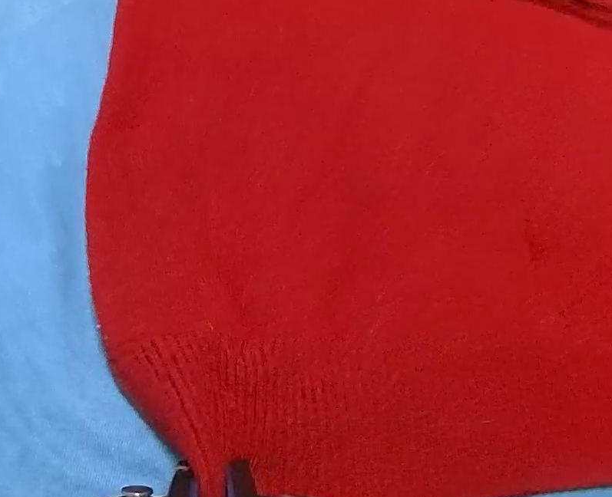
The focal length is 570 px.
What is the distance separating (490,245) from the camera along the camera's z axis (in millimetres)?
226

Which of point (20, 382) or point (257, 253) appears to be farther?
point (257, 253)

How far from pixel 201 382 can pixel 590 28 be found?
38.5 cm

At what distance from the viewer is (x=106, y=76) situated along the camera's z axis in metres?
0.224

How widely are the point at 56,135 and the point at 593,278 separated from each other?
23.1cm

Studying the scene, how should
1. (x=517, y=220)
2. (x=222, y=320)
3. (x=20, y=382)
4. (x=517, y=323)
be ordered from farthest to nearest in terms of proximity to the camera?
(x=517, y=220)
(x=517, y=323)
(x=222, y=320)
(x=20, y=382)

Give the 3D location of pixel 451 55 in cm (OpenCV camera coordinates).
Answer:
(8.0, -10.5, 29.1)

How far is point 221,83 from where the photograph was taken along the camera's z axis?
237 millimetres

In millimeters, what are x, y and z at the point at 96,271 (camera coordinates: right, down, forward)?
(-67, 6, 176)

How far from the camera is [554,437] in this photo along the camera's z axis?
0.190 meters

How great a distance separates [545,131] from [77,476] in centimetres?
26.7

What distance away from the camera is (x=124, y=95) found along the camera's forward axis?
22.0 cm

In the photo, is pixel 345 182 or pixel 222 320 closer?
pixel 222 320

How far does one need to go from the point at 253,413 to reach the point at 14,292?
0.085 metres

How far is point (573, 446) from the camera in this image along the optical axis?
0.191 metres

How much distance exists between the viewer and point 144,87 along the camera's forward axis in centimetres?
22.5

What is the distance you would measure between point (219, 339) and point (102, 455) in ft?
0.165

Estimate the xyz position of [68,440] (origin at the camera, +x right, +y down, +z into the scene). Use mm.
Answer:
(-67, 54, 146)

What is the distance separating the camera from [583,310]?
0.724 ft

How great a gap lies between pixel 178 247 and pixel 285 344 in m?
0.049

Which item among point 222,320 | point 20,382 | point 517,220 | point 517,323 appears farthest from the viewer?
point 517,220

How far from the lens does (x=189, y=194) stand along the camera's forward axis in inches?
7.94

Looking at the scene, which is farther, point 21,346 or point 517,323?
point 517,323
